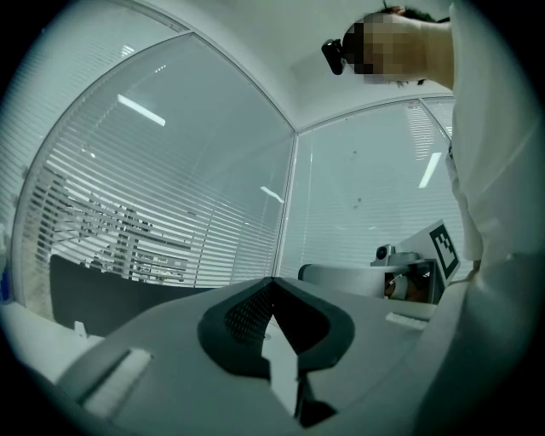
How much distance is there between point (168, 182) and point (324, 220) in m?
0.771

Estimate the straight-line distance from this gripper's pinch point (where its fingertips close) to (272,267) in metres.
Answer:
0.743

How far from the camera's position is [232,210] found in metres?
0.590

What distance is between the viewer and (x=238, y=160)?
61.9 centimetres

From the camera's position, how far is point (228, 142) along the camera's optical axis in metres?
0.570

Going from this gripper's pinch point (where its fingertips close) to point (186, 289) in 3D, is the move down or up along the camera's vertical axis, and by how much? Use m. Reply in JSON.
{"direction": "down", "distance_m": 0.210}

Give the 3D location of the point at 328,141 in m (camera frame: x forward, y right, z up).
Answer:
(0.851, 0.416, 0.565)

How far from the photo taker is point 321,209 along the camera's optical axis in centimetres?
75.1

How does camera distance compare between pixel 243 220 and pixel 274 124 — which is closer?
pixel 243 220

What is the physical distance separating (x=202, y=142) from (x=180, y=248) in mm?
441

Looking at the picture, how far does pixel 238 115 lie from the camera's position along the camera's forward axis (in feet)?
1.983

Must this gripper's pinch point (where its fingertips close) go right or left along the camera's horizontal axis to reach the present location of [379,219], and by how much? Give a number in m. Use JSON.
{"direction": "right", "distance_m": 0.520}

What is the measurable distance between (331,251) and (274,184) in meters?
0.540

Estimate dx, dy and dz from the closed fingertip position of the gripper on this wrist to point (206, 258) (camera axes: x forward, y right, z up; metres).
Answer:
(0.374, -0.285, -0.122)

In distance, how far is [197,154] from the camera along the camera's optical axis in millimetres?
457

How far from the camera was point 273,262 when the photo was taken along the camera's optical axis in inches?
31.76

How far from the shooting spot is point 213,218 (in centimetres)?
51.6

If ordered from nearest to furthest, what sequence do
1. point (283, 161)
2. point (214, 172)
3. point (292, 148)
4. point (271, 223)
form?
1. point (214, 172)
2. point (271, 223)
3. point (283, 161)
4. point (292, 148)

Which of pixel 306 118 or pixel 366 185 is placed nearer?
pixel 366 185

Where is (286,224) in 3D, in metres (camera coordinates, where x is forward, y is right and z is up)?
(0.875, 0.091, -0.056)

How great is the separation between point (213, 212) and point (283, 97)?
1.223 meters

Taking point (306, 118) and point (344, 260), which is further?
point (306, 118)

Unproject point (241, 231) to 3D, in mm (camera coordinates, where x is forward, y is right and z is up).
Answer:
(629, -160, -75)

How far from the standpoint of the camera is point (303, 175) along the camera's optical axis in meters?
0.907

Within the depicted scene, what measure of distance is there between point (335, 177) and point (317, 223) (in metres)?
0.316

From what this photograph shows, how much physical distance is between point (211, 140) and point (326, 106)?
3.762 feet

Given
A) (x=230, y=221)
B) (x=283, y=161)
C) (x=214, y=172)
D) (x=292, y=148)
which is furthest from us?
(x=292, y=148)
